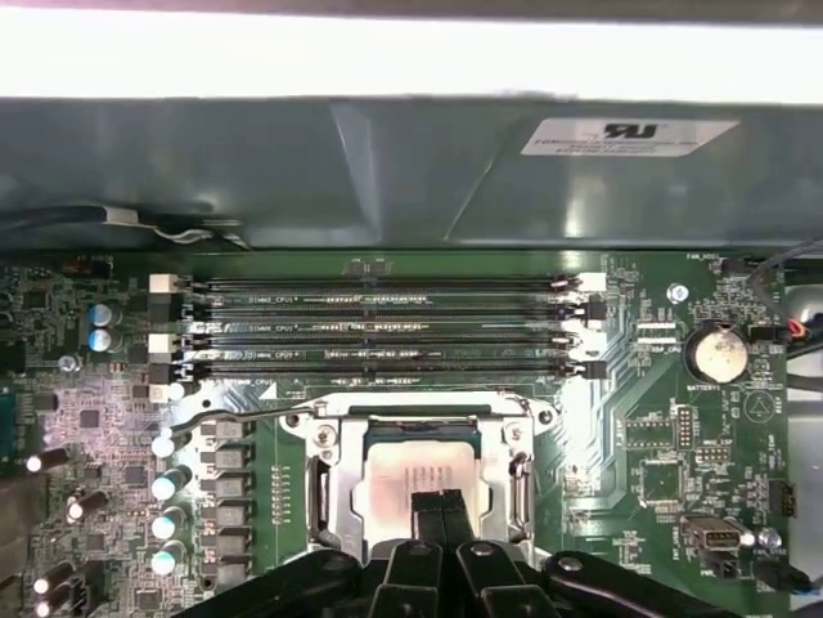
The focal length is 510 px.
Query: The coin battery at 716,349 width in m? Leave out the unit.
Result: 0.023
Query: I'd like the distance from the camera to the silvery cpu cover at 332,475. Use m. Leave out the unit.
Result: 0.183
